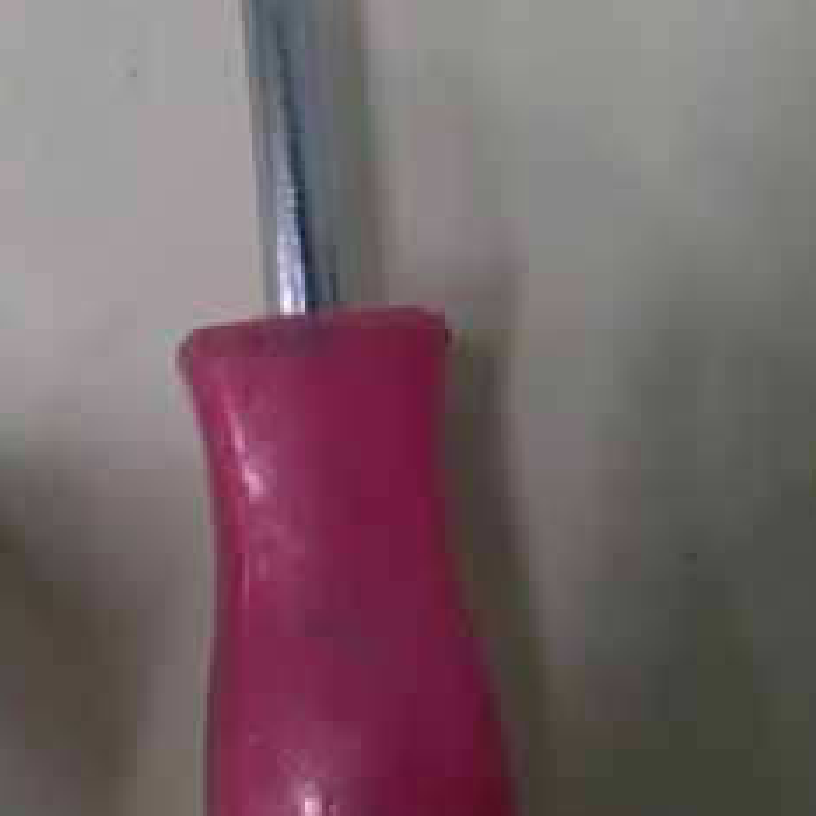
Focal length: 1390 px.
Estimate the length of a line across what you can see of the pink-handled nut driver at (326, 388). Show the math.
Physical size ≈ 1.7 cm
Opposite edges: (192, 400), (444, 378)
Apparent size = √((444 − 192)² + (400 − 378)²) = 253 px
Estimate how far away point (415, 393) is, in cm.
9.1
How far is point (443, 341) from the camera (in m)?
0.093
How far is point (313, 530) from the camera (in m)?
0.089
